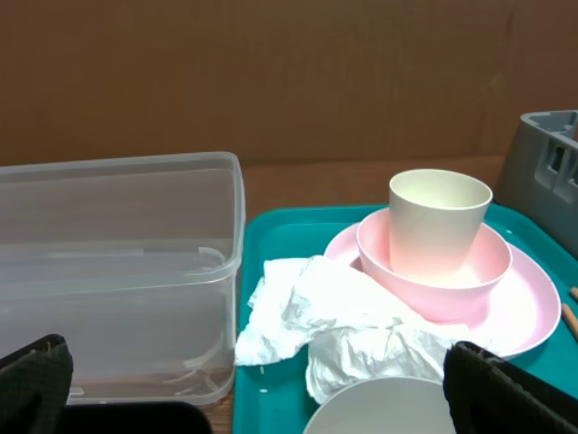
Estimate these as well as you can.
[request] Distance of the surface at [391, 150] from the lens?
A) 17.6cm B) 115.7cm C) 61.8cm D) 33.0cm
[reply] C
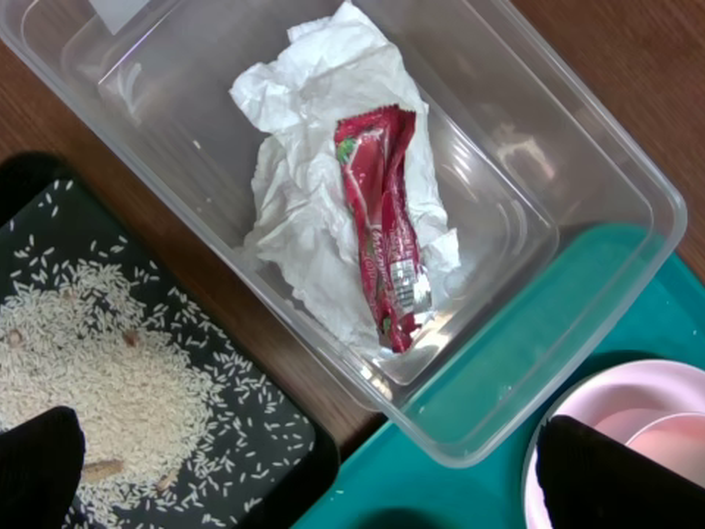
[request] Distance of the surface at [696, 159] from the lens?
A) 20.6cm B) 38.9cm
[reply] B
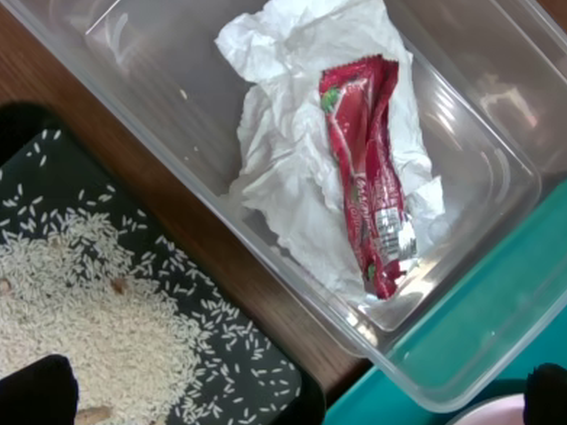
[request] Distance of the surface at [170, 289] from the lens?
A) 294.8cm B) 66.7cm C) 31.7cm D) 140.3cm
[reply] C
